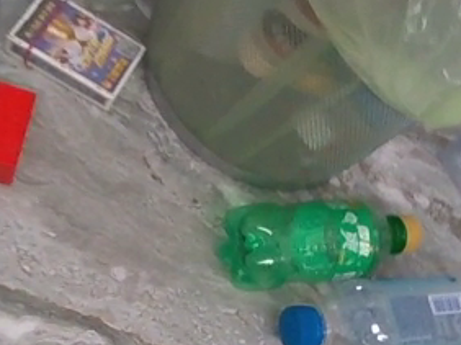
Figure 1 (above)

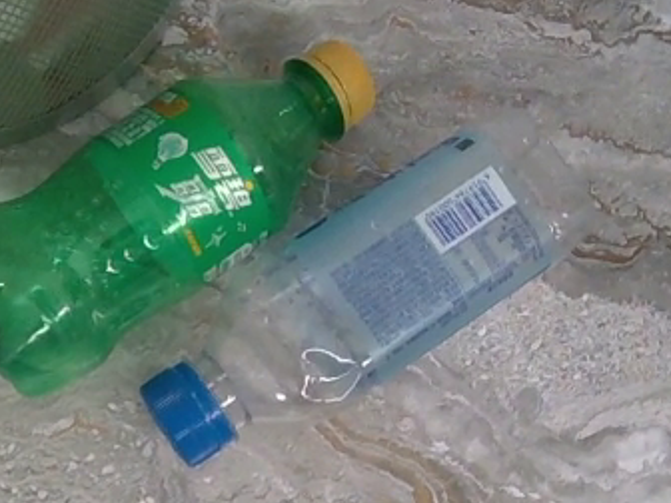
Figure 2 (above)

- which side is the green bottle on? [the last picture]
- left
